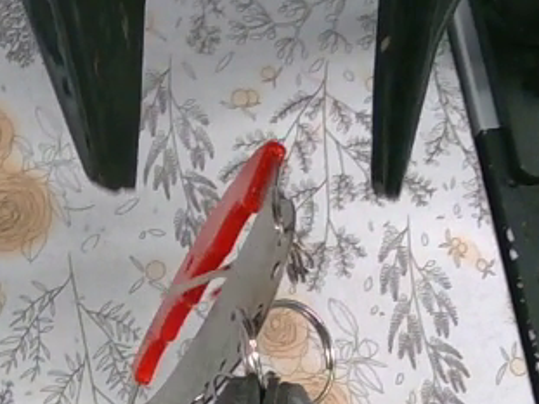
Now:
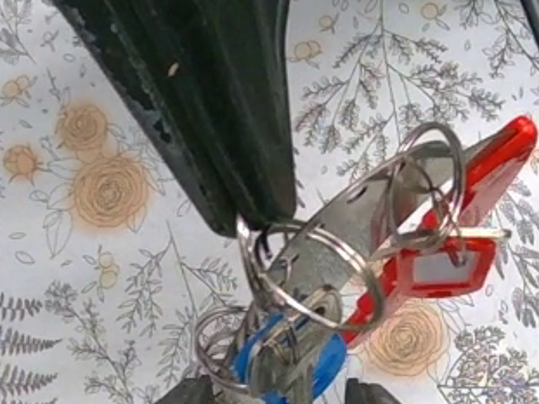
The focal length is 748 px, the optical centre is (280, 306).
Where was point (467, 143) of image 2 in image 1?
[395, 225]
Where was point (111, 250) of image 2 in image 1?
[0, 277]
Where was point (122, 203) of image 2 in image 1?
[19, 226]
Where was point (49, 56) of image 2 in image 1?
out of view
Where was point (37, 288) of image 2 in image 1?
out of view
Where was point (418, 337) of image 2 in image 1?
out of view
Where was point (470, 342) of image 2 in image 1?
out of view
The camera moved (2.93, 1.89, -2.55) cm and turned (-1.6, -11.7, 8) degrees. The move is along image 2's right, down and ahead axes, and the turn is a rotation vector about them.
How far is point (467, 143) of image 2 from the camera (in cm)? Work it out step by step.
Match in image 1: (395, 225)
Lens distortion: small
Without the rotation = (395, 225) rotated by (1.6, 11.7, -8) degrees = (544, 172)
Shift in x = 544 − 467 = 77 px
Pixels from centre = 544 − 280 = 264 px
Depth = (focal length × move right − pixels from centre × move ahead) ÷ shift = (748 × 2.93 − 264 × (-2.55)) ÷ 77 = (2191.64 − (-673.2)) ÷ 77 = 2864.84 ÷ 77 = 37.2 cm
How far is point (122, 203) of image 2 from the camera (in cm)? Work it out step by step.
Match in image 1: (19, 226)
Lens distortion: small
Without the rotation = (19, 226) rotated by (1.6, 11.7, -8) degrees = (171, 234)
Shift in x = 171 − 122 = 49 px
Pixels from centre = 171 − 280 = -109 px
Depth = (focal length × move right − pixels from centre × move ahead) ÷ shift = (748 × 2.93 − (-109) × (-2.55)) ÷ 49 = (2191.64 − 277.95) ÷ 49 = 1913.69 ÷ 49 = 39.1 cm
